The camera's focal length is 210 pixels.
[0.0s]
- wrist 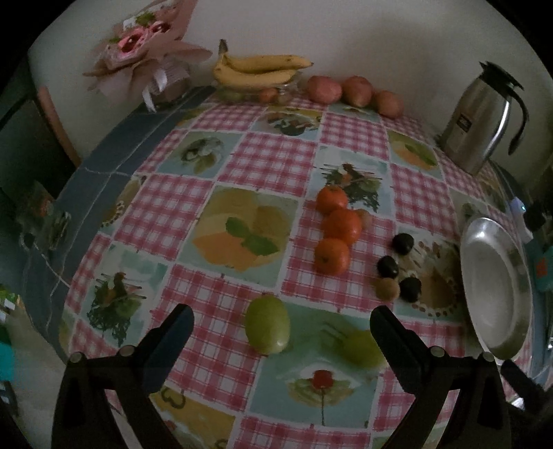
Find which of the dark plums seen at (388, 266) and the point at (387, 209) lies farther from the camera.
point at (387, 209)

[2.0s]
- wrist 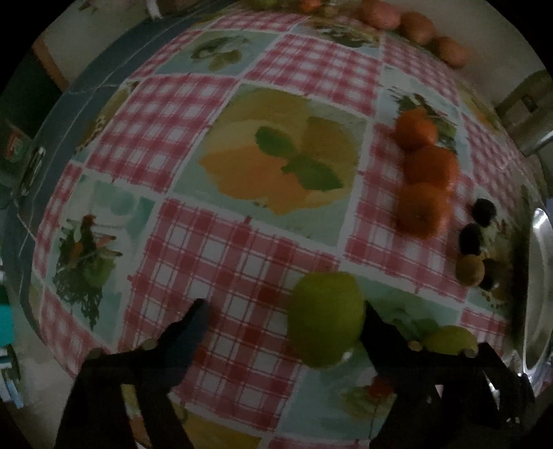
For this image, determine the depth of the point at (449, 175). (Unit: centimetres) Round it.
11

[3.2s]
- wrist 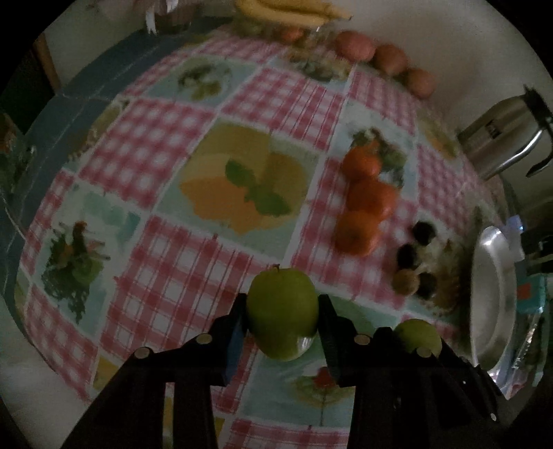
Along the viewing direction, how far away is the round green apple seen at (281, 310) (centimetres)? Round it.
10

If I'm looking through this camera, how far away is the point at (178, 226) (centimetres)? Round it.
16

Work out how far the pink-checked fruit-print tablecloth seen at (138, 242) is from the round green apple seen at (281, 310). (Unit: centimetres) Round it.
13

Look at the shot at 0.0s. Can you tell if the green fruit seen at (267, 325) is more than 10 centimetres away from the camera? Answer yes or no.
yes

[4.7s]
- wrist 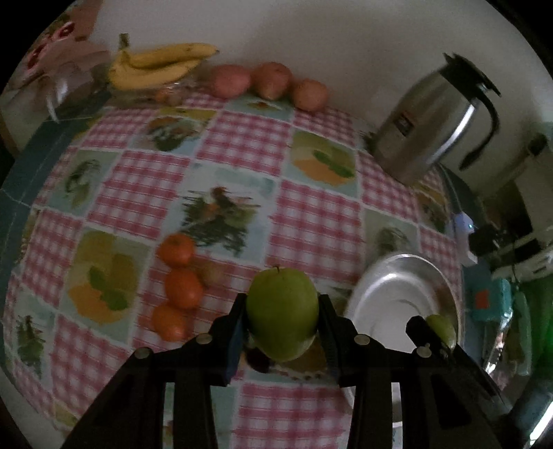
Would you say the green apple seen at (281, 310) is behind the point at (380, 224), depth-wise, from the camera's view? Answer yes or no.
no

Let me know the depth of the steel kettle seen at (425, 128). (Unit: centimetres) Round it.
24

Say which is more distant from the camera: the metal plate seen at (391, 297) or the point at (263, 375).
metal plate seen at (391, 297)

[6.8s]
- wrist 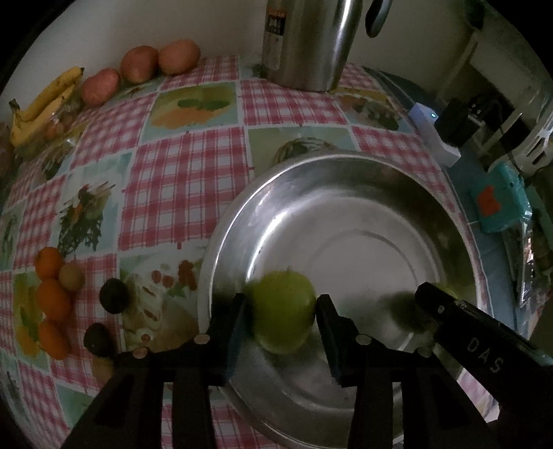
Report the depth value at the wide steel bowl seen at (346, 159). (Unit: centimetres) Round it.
16

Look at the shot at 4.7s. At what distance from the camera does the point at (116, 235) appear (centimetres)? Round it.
20

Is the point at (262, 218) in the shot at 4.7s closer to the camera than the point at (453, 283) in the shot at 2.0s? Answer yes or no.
no

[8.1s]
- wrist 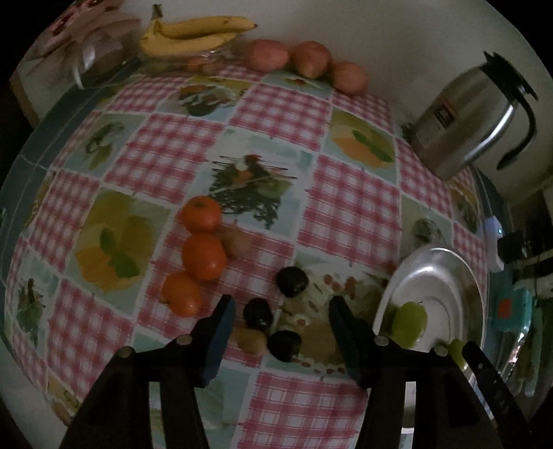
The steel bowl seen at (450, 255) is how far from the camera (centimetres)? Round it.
21

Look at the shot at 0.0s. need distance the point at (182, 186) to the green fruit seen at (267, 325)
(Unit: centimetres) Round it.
23

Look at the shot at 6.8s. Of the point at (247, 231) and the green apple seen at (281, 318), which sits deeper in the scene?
point at (247, 231)

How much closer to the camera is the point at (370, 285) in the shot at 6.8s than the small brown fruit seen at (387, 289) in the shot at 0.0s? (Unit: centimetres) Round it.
3

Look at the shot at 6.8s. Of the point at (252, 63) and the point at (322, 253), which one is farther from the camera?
point at (252, 63)

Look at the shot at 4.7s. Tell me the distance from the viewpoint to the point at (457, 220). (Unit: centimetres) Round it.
35

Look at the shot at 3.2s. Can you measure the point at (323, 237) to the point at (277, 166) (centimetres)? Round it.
8

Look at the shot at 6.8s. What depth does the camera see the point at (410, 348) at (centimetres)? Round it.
14

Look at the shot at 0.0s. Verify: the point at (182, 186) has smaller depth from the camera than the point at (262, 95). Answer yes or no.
yes

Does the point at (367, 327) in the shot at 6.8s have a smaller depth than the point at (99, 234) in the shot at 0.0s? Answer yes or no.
yes

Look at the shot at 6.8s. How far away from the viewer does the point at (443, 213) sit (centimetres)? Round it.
16

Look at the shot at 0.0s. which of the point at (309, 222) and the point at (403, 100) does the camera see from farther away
point at (403, 100)

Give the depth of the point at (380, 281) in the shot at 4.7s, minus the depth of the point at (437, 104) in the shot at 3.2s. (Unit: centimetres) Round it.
-7

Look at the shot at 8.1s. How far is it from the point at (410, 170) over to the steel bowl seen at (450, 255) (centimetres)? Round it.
15

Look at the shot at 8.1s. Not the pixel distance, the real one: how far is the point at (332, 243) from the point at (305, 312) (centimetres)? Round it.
8

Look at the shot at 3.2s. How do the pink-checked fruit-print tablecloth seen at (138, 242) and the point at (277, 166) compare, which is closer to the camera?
pink-checked fruit-print tablecloth seen at (138, 242)

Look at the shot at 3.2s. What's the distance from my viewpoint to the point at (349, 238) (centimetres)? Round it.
16

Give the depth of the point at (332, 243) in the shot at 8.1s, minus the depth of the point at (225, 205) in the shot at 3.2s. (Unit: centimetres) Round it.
5

